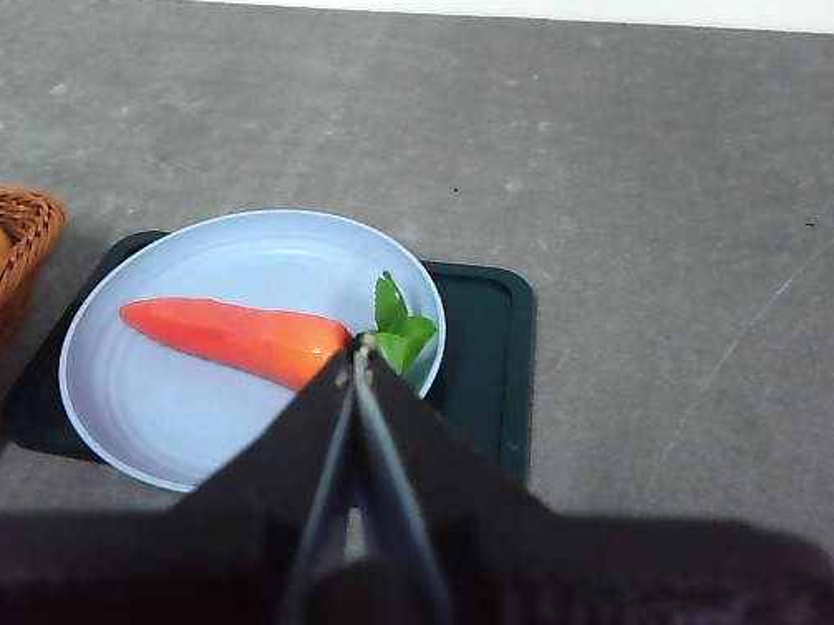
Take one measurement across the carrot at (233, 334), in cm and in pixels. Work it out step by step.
True size ≈ 3.1 cm
Edges: (229, 364), (239, 305)
Size in pixels = √((239 − 229)² + (364 − 305)²) = 60 px
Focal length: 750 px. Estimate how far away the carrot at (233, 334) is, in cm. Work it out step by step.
Distance from the camera = focal length × true size / size in pixels = 750 × 3.1 / 60 = 38.8 cm
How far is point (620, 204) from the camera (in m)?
0.511
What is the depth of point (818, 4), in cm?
67.4
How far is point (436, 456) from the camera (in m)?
0.091
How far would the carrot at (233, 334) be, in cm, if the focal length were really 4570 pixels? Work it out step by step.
Distance from the camera = focal length × true size / size in pixels = 4570 × 3.1 / 60 = 236.1 cm
